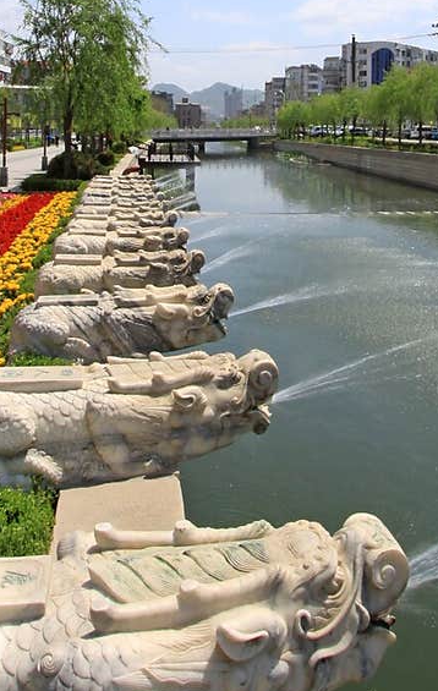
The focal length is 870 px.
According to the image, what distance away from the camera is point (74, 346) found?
7.36 metres

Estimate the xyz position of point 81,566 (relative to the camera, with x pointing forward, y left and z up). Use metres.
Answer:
(3.57, 0.51, -0.80)

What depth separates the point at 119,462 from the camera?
554cm

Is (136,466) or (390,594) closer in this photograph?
(390,594)

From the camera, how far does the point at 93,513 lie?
5.05 meters

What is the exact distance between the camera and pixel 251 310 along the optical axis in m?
15.1

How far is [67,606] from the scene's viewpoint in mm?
3235

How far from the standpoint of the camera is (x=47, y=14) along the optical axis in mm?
26459

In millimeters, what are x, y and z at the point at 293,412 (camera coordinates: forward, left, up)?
(9770, -812, -673)

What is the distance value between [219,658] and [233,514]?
4302mm

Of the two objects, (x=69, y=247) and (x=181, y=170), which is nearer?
(x=69, y=247)

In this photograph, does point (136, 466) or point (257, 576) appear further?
point (136, 466)

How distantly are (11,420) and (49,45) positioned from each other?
2402cm

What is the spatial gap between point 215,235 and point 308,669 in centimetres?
2161

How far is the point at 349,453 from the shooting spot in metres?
8.62

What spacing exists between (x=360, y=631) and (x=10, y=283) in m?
7.35

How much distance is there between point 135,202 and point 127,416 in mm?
11385

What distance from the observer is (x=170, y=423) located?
5.55 metres

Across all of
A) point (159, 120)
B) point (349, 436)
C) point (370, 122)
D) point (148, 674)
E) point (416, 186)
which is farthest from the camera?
point (370, 122)

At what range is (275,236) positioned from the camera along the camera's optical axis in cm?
2421

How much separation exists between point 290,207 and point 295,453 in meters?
26.4

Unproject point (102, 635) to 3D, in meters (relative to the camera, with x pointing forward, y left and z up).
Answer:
(3.14, 0.37, -0.91)

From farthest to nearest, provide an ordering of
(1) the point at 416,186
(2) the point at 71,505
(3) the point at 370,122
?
(3) the point at 370,122
(1) the point at 416,186
(2) the point at 71,505
